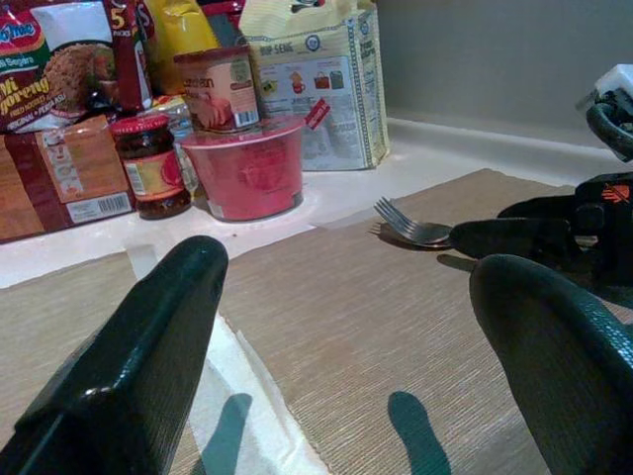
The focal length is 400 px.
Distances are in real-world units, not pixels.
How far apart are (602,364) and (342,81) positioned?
0.433 metres

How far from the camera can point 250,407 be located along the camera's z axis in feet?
0.643

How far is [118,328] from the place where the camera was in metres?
0.063

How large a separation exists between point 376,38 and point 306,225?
252 mm

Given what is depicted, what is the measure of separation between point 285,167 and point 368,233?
0.365 feet

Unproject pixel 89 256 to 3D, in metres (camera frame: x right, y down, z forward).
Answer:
(-0.220, 0.019, 0.385)

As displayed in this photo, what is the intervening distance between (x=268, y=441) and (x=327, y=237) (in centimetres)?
19.6

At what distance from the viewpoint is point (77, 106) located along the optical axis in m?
0.426

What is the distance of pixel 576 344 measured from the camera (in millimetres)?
66

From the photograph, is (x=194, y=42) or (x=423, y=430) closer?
(x=423, y=430)

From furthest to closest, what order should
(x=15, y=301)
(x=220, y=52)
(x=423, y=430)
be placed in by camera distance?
(x=220, y=52)
(x=15, y=301)
(x=423, y=430)

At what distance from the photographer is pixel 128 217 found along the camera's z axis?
1.548 feet

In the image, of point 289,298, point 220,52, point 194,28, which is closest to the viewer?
point 289,298

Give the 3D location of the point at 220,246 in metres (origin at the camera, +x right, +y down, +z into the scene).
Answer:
(-0.024, 0.002, 0.097)

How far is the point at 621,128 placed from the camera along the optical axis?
18.4 cm

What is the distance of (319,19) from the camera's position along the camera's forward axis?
0.442 metres

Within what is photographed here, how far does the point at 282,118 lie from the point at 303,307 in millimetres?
254

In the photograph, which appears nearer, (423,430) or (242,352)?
(423,430)

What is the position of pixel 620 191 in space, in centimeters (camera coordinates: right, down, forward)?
(16.1, -2.4, 21.0)

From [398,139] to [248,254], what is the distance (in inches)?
13.54

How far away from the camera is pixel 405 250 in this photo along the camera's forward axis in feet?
1.015

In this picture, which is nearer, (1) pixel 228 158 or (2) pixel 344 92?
(1) pixel 228 158

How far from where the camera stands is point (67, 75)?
406 millimetres
